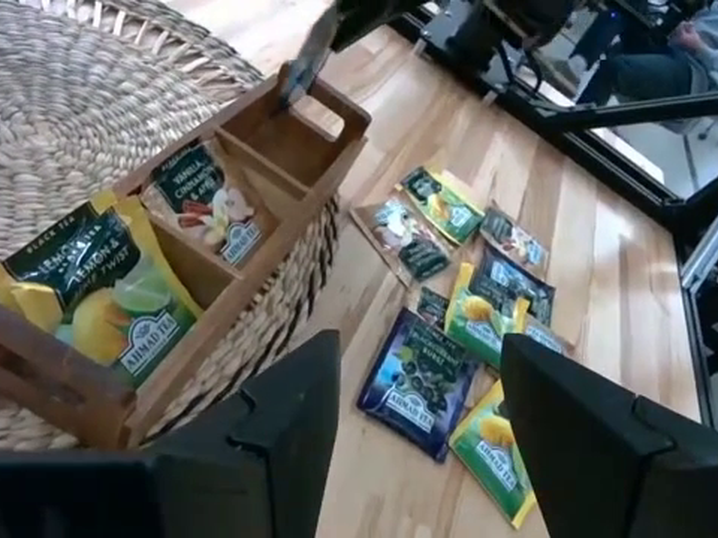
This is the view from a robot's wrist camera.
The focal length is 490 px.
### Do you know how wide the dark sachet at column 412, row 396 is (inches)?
2.6 in.

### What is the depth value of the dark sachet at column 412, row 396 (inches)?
11.5 in.

